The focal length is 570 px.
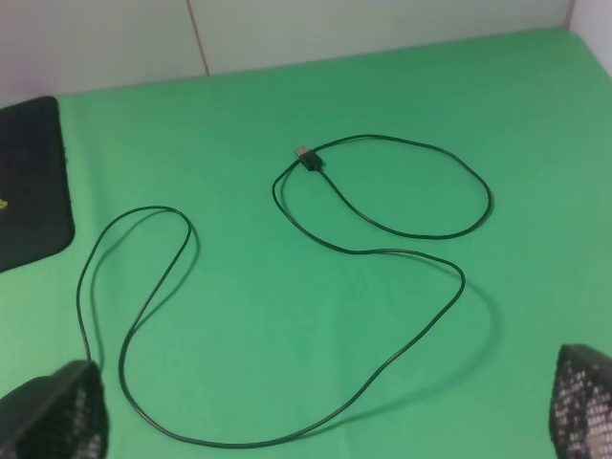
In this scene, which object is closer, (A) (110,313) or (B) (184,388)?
(B) (184,388)

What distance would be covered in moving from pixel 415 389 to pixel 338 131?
27.2 cm

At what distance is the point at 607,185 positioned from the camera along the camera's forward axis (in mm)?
466

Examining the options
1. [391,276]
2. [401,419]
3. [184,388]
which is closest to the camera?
[401,419]

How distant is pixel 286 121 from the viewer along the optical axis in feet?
1.878

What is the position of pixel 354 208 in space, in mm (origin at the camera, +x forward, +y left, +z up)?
(481, -42, 21)

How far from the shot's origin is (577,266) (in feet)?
1.370

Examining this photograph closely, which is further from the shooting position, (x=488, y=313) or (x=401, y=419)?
(x=488, y=313)

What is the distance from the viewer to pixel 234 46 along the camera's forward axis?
61.0cm

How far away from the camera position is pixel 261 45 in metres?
0.611

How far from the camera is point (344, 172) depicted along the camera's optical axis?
514 millimetres

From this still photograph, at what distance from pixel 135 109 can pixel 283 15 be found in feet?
0.604

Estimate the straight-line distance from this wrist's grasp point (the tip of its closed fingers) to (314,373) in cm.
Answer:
27.3

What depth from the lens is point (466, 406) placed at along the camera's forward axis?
0.358 metres

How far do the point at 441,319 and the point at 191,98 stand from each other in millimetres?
369

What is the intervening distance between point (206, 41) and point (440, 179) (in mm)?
288

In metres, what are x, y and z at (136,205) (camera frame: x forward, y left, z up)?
(0.517, 0.150, 0.025)

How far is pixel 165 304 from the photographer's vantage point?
1.440 ft

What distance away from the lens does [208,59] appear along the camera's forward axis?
0.621 m

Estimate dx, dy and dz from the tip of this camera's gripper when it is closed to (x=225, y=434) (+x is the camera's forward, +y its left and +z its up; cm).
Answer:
(24.5, 5.4, -9.6)

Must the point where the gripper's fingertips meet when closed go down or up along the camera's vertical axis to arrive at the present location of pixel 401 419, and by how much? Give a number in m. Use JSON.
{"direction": "down", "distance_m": 0.084}

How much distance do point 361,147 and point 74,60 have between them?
32.0 cm

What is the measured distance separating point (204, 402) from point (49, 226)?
0.764ft

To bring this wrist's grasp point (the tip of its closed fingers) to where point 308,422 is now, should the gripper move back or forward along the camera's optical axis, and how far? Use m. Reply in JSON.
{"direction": "forward", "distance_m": 0.244}

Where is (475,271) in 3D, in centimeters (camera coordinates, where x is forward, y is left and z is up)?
(42.5, -12.6, -2.8)

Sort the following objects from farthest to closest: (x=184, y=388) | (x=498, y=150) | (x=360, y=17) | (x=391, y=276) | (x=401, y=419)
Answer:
(x=360, y=17)
(x=498, y=150)
(x=391, y=276)
(x=184, y=388)
(x=401, y=419)

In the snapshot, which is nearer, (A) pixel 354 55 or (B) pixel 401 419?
(B) pixel 401 419
